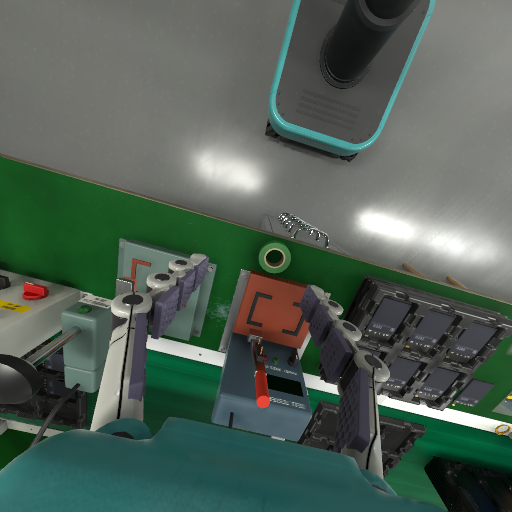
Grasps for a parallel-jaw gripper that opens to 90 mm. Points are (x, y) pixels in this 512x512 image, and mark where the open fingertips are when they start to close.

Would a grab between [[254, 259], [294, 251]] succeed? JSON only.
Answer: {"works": true}

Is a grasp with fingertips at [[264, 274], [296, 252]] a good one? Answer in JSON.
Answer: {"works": false, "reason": "blocked"}

